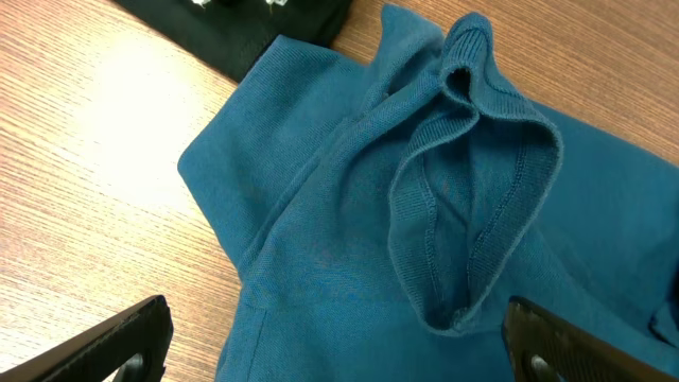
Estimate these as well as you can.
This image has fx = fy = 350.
> Which side would I find the black garment at (225, 31) on relative to my fingers, left or right?
left
> What forward distance along the gripper's axis separates the fingertips from the blue garment at (411, 197) (inches)? A rough figure will do. Leave out the unit.
3
> Lateral offset direction of the blue garment at (411, 197) relative to the TCP: left or right?
right
